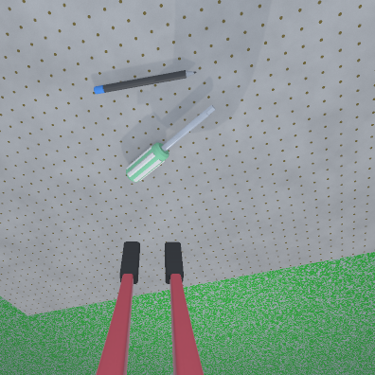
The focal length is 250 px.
How much does the wrist need to advance for the fingertips to be even with the screwdriver?
19.3 centimetres
the pen relative to the jaws, all three axes please
Left by 1.3 centimetres, up by 1.7 centimetres, forward by 20.5 centimetres
